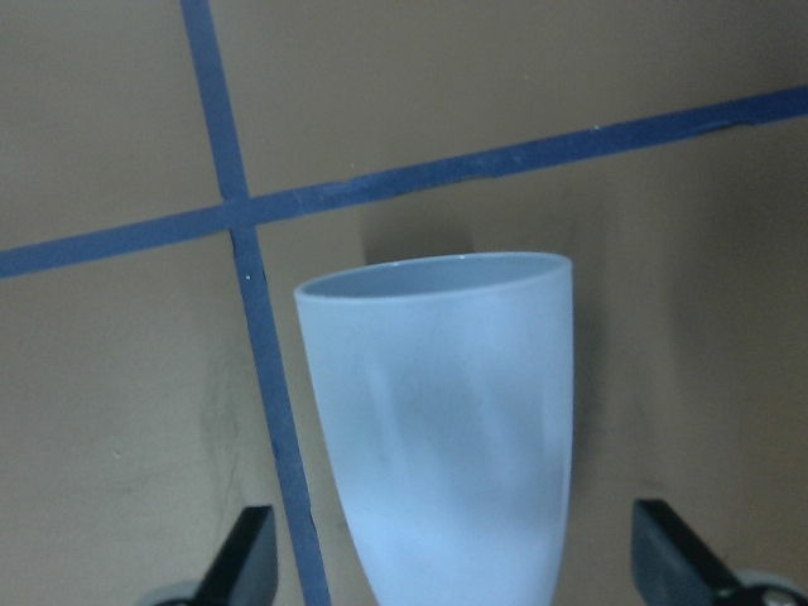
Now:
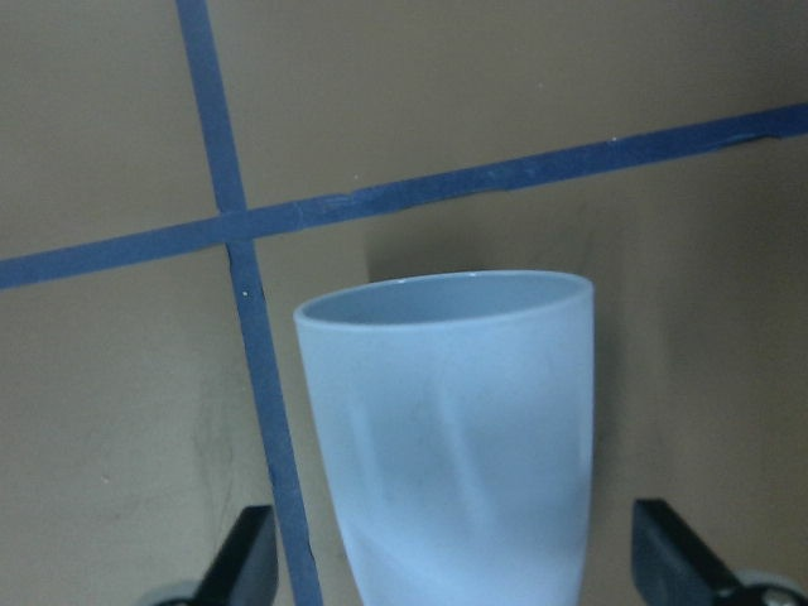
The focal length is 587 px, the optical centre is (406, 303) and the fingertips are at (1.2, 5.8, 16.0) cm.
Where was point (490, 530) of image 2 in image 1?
[479, 499]
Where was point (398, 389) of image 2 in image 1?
[391, 358]
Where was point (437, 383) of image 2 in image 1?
[426, 351]
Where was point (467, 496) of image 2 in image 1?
[457, 464]
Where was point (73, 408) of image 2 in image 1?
[86, 388]
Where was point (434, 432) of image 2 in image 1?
[424, 397]
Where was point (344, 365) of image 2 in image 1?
[341, 338]
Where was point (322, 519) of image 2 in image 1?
[323, 490]
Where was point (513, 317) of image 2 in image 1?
[496, 289]
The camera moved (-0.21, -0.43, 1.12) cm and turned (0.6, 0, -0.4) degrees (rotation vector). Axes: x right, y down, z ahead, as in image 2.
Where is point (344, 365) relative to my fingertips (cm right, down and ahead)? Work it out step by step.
In image 1: (341, 338)
Lens distortion: small
Corrected for the turn = (341, 338) rotated by (-0.6, 0, 0.4) degrees = (341, 344)
Disparity in y = 344 - 365 = -21 px
Pixels from centre = 344 - 303 = 41 px
Depth = (focal length * move down - pixels from centre * move ahead) / disparity = (587 * (-0.43) - 41 * 1.12) / (-21) = (-252.41 - 45.92) / (-21) = -298.33 / (-21) = 14.2 cm
Right of the camera = (x - centre x) * depth / focal length = (344 - 406) * 14.2 / 587 = -1.5 cm
Down from the camera = (y - centre y) * depth / focal length = (365 - 303) * 14.2 / 587 = 1.5 cm
Offset = (right, down, depth) - fingertips = (-1.5, 1.5, 14.2) - (1.2, 5.8, 16.0) = (-2.7, -4.3, -1.8) cm
Would closing now pinch that exact spot? no
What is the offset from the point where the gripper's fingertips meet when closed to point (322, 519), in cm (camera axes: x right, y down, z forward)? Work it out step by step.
In image 1: (323, 490)
Lens distortion: small
Corrected for the turn = (323, 490) rotated by (-0.6, 0, 0.4) degrees = (321, 496)
Disparity in y = 496 - 519 = -23 px
Pixels from centre = 496 - 303 = 193 px
Depth = (focal length * move down - pixels from centre * move ahead) / disparity = (587 * (-0.43) - 193 * 1.12) / (-23) = (-252.41 - 216.16) / (-23) = -468.57 / (-23) = 20.4 cm
Right of the camera = (x - centre x) * depth / focal length = (322 - 406) * 20.4 / 587 = -2.9 cm
Down from the camera = (y - centre y) * depth / focal length = (519 - 303) * 20.4 / 587 = 7.5 cm
Offset = (right, down, depth) - fingertips = (-2.9, 7.5, 20.4) - (1.2, 5.8, 16.0) = (-4.1, 1.7, 4.4) cm
Would closing now pinch that exact spot? no
